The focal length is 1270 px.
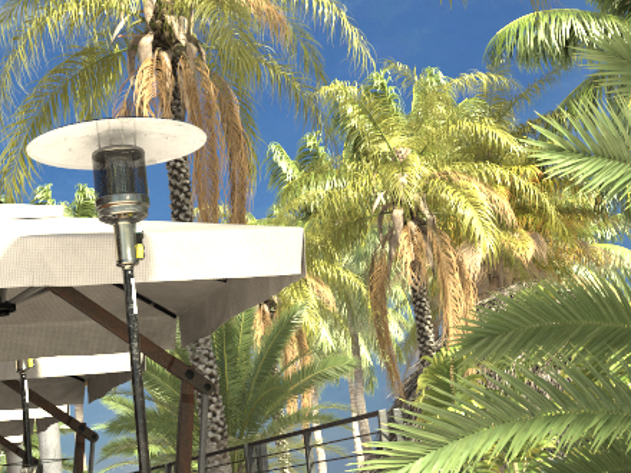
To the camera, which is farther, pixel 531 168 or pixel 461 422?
pixel 531 168

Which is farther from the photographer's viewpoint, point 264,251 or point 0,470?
point 0,470

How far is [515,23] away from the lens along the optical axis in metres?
29.5

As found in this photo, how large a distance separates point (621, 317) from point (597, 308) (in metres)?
0.12

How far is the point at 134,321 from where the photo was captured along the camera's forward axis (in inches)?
189

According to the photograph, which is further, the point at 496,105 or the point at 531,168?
the point at 496,105

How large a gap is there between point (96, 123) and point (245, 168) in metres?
15.5

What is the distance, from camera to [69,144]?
4.97 m

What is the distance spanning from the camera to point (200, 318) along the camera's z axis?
289 inches

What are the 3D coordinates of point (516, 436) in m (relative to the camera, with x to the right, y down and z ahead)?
(0.72, 0.72, 4.57)

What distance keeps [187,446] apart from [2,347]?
5.28 feet

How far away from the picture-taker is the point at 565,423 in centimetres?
457

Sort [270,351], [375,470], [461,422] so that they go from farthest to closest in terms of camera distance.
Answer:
[375,470]
[270,351]
[461,422]

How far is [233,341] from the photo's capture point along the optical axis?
2130 centimetres

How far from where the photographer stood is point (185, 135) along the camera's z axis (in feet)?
16.4

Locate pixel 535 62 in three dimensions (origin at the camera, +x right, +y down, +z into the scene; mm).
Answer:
(5520, -4371, 31984)

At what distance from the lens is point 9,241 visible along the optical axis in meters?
5.19

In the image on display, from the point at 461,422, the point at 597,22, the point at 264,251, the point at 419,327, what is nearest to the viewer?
the point at 461,422

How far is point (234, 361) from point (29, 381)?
1073 centimetres

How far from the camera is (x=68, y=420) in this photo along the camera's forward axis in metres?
9.60

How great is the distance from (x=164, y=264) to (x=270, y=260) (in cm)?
48

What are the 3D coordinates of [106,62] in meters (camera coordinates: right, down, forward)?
(-3.58, -2.99, 21.73)

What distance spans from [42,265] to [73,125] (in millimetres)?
781
